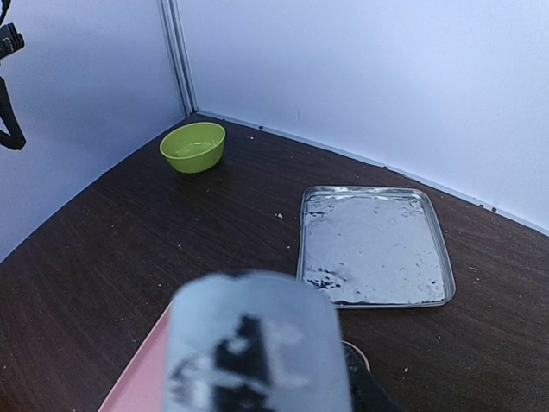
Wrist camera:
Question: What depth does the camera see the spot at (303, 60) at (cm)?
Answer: About 45.5 centimeters.

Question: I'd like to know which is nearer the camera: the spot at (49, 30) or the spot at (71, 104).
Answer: The spot at (49, 30).

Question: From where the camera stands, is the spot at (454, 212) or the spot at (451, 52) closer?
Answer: The spot at (451, 52).

